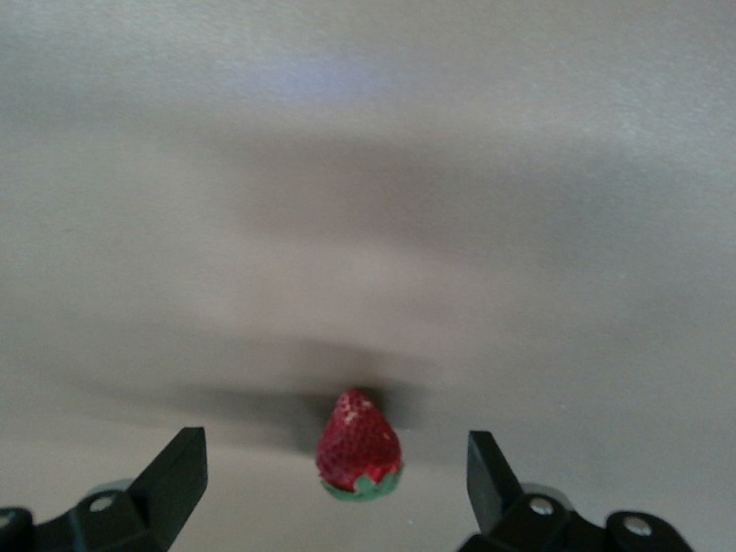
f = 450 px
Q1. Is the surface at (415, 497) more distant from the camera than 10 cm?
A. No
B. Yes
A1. B.

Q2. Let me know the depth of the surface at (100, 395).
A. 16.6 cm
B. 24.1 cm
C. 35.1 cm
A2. A.

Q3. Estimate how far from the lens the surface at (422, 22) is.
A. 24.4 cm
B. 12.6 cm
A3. B.

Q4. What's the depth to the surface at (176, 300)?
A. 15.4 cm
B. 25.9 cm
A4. A.

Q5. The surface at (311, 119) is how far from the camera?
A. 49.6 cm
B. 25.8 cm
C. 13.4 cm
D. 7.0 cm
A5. C.

